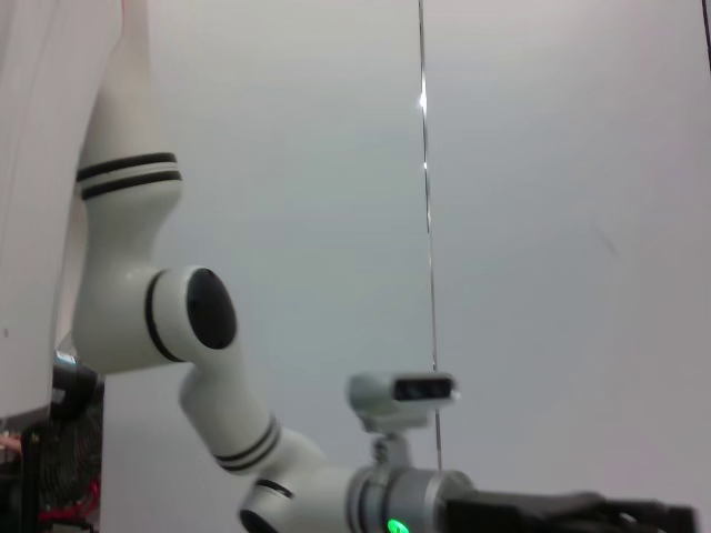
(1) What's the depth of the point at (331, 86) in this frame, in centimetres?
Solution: 92.5cm
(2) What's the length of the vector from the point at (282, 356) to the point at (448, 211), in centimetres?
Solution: 29.2cm
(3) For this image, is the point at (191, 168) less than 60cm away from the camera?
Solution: no
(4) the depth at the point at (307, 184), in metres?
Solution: 0.897m
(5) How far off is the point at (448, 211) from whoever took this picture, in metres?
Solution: 0.903m
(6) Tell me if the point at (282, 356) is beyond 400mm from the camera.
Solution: yes
